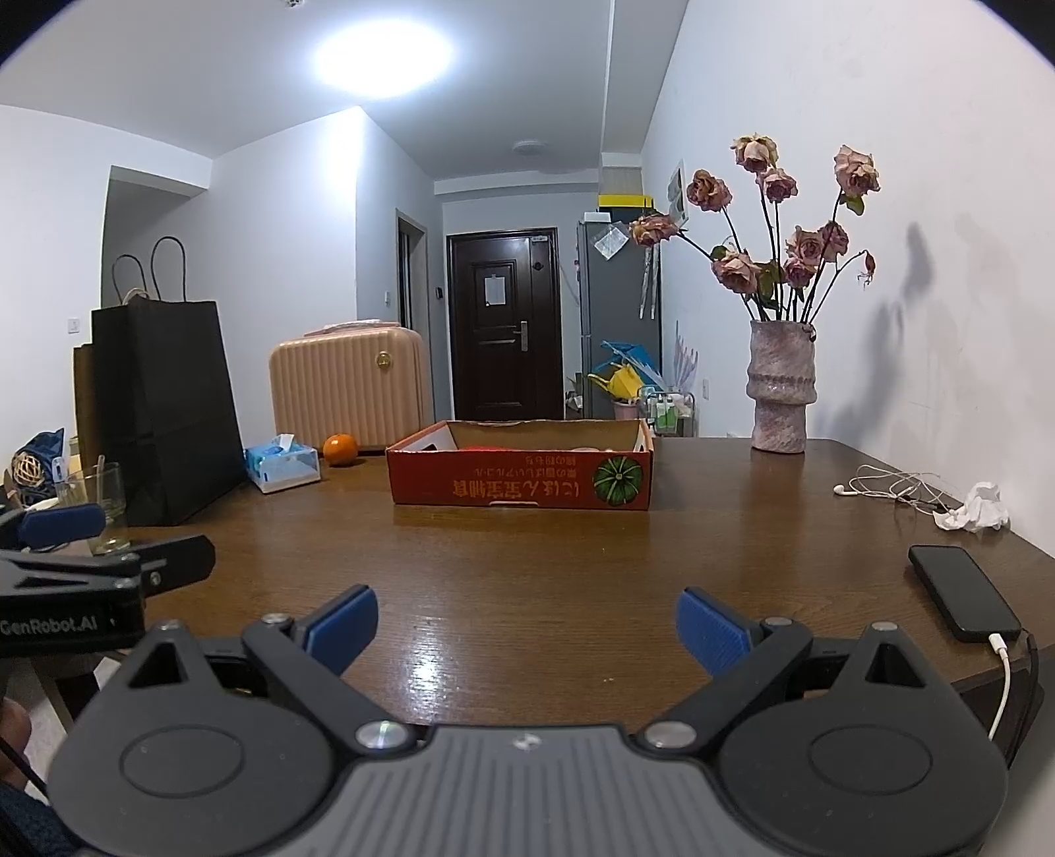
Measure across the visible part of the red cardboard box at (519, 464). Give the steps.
Actual size ≈ 32.1 cm
Endpoints: (387, 463), (651, 465)
Size in pixels = √((651 − 387)² + (465 − 463)²) = 264 px
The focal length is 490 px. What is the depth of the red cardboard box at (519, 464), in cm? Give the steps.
Depth = focal length × actual size ÷ size in pixels = 490 × 32.1 ÷ 264 = 59.6 cm
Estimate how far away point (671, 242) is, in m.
2.671
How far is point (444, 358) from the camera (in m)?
5.045
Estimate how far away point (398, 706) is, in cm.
26.0
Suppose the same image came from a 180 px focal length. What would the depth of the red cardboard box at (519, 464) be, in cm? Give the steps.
Depth = focal length × actual size ÷ size in pixels = 180 × 32.1 ÷ 264 = 21.9 cm
